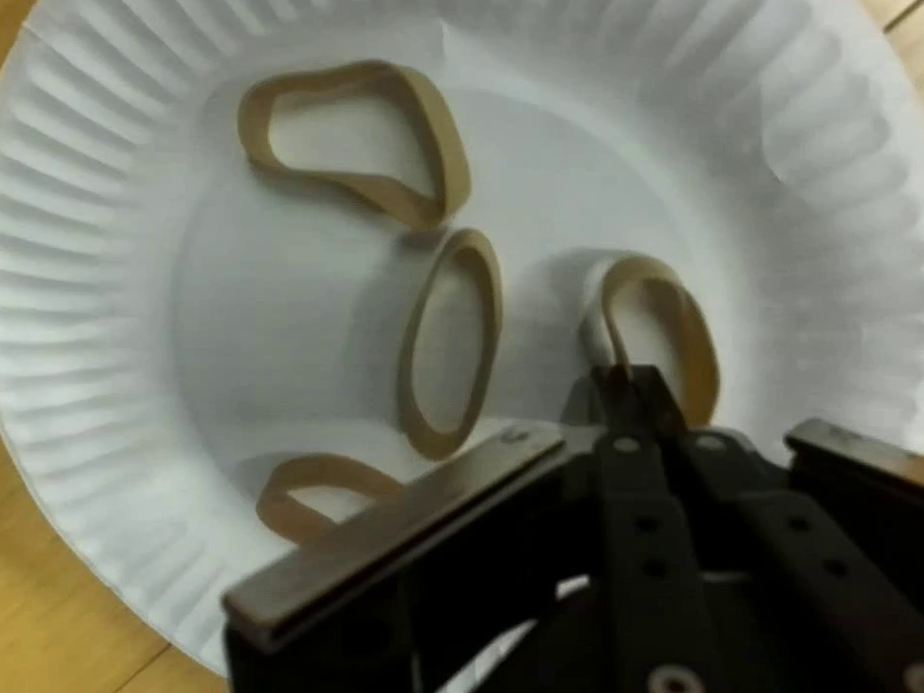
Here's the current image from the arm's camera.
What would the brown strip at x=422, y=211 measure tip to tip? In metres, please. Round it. 0.05m
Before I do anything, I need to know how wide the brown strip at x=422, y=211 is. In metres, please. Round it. 0.03m
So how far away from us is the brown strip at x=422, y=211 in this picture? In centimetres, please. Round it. 17cm
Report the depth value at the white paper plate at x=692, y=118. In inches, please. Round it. 6in
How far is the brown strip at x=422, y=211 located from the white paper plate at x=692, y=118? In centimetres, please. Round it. 6cm
